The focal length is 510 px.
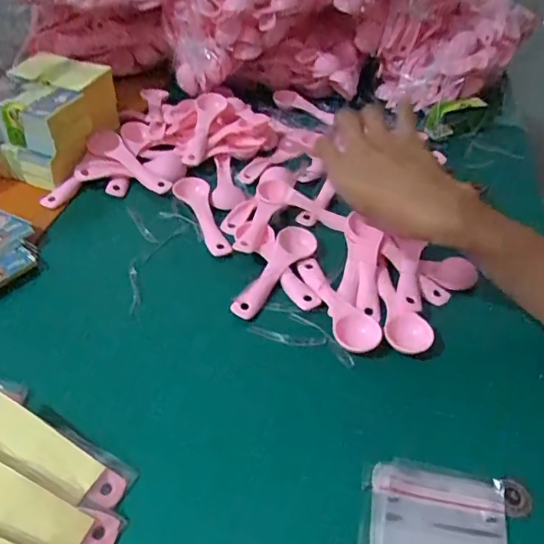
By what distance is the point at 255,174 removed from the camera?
0.562m

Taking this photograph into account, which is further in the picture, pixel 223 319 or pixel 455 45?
pixel 455 45

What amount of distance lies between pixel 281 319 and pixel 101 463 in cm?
17.4

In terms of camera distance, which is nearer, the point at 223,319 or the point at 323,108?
the point at 223,319

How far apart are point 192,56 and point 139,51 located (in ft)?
0.300

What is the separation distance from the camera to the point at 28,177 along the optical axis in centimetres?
53.4

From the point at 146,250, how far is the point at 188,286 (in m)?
0.065

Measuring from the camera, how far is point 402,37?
0.639m

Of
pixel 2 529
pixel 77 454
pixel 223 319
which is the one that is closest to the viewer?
pixel 2 529

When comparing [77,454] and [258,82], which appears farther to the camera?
[258,82]

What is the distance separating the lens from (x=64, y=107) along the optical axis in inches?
19.65

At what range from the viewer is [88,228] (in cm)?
49.5

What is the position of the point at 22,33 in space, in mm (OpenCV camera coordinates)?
(-303, -290, 625)

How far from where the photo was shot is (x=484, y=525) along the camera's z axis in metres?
0.307

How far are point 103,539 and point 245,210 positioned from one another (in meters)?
0.312

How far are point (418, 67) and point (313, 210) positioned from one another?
288 millimetres

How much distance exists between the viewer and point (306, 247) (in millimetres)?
467

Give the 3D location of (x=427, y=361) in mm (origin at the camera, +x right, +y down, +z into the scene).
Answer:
(121, 69, 401)

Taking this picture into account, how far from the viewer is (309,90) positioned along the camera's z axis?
663mm

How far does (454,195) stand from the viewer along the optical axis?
334 mm

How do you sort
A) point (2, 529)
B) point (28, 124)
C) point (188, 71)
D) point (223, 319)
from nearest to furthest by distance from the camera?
point (2, 529), point (223, 319), point (28, 124), point (188, 71)

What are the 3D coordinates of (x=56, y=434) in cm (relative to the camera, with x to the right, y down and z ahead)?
(-13.6, 10.2, 32.5)

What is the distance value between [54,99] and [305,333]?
342 mm
